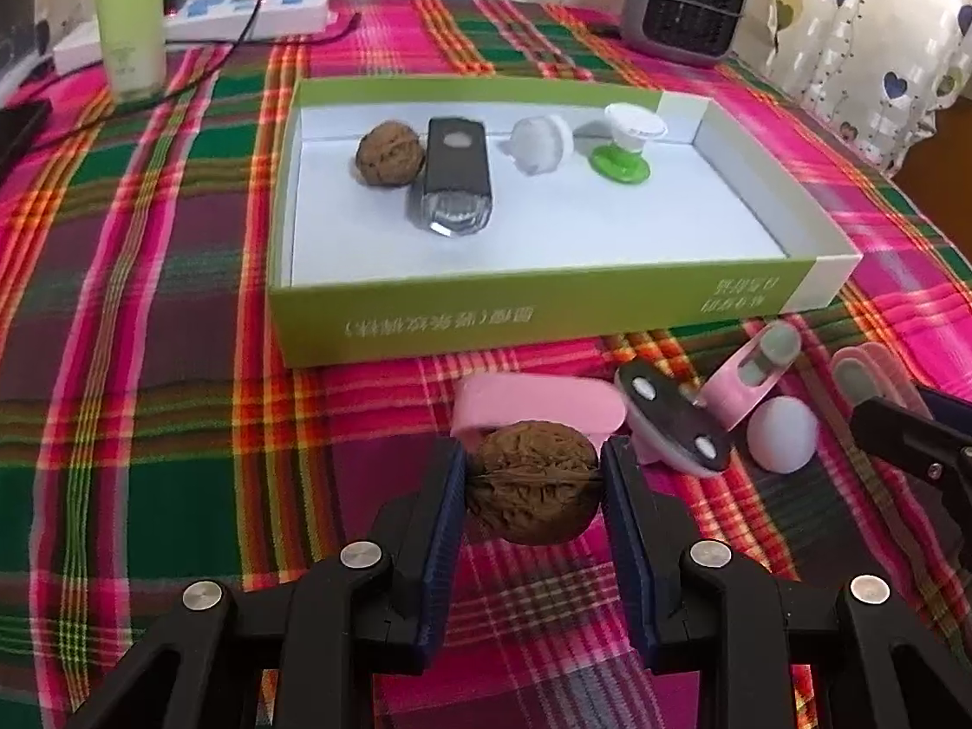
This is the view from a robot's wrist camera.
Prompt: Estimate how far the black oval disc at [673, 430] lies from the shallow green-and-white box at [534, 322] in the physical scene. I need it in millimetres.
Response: 57 millimeters

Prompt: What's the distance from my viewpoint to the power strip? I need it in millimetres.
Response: 324 millimeters

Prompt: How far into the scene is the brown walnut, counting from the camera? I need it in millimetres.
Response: 104 millimeters

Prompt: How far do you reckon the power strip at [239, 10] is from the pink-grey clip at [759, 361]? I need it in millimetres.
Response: 429 millimeters

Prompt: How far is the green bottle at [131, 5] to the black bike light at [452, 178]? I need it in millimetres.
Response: 253 millimeters

